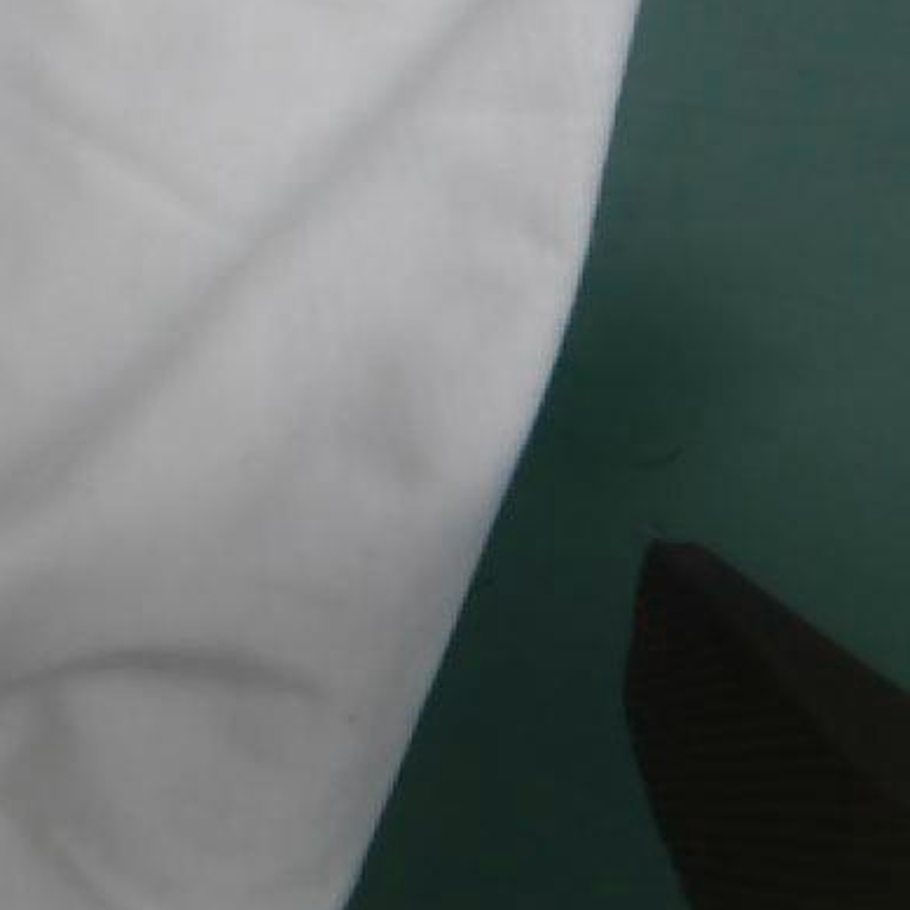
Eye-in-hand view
Lateral offset, tool tip to the T-shirt at pixel (59, 162)? A rough figure will do. Reply in plain English.
=> Looks like 3 centimetres to the left.
Is the T-shirt at pixel (59, 162) still farther away than 4 centimetres along the line the tool tip is pointing?
=> yes
How much should the hand move up or down, in its own frame, to line up with the T-shirt at pixel (59, 162)? A rough figure will do. Reply in plain English.
=> Should be 4 centimetres up.
